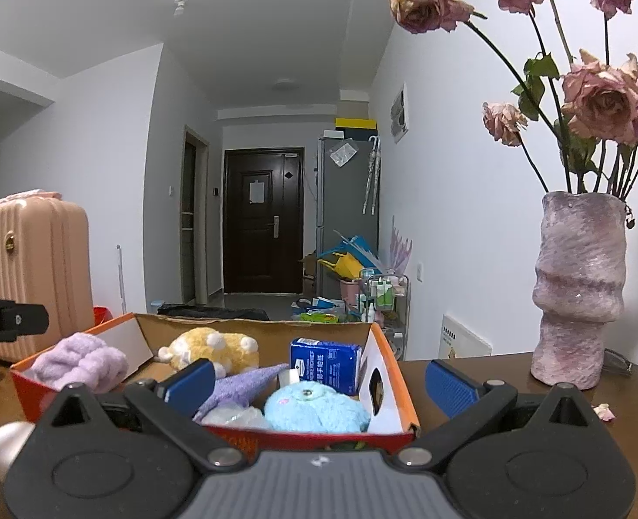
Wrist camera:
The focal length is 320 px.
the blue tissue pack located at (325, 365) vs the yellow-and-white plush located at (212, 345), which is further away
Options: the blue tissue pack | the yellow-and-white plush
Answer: the blue tissue pack
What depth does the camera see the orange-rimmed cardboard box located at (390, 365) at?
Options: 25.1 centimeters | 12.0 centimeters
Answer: 25.1 centimeters
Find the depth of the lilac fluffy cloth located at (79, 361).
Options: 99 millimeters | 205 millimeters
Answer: 205 millimeters
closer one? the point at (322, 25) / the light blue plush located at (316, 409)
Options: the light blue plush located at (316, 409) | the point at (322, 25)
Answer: the light blue plush located at (316, 409)
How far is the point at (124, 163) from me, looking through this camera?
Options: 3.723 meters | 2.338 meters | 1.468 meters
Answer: 2.338 meters
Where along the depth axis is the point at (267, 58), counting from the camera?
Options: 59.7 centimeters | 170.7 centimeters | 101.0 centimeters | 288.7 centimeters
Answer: 288.7 centimeters
